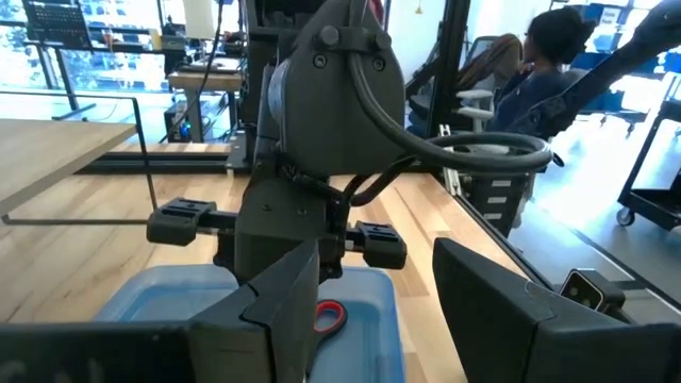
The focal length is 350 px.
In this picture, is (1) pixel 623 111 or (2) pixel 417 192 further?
(1) pixel 623 111

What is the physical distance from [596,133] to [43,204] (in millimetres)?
5581

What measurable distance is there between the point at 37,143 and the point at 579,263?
7.842ft

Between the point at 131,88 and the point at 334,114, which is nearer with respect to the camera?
the point at 334,114

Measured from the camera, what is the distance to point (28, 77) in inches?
127.65

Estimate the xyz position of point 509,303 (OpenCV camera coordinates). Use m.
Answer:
(0.032, 0.021, 0.066)

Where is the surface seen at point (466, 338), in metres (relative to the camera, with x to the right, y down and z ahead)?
(0.030, 0.035, 0.084)

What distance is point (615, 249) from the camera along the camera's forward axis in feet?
7.003

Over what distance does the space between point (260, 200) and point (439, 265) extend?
0.409 feet

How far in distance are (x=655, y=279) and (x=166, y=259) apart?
2.463 meters

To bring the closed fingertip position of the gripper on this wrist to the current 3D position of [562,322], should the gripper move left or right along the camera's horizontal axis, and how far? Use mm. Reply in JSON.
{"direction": "right", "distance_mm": 27}

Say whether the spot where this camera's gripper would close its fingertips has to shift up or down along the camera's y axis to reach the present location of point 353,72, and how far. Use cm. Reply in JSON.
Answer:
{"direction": "up", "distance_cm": 7.1}

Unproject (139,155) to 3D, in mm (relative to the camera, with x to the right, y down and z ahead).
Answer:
(-402, -77, 675)

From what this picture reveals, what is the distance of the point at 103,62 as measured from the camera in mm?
3286

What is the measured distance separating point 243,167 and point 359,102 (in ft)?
1.791

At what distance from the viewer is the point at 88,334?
3.5 centimetres

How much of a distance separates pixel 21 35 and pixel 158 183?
3.856 meters

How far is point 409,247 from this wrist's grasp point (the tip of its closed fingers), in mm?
392

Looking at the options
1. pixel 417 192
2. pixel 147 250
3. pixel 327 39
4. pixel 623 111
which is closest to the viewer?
pixel 327 39

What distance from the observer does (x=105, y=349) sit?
0.036 metres

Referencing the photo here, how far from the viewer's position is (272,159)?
214mm

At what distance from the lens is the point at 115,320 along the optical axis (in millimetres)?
332

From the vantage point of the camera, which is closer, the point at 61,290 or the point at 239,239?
the point at 239,239

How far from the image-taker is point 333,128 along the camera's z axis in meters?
0.155

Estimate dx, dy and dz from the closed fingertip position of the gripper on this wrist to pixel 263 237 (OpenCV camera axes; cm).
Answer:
(-5.3, 0.4, 7.5)

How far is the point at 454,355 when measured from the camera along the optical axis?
32.6cm

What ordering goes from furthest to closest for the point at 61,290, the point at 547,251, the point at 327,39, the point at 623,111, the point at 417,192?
the point at 623,111 → the point at 547,251 → the point at 417,192 → the point at 61,290 → the point at 327,39
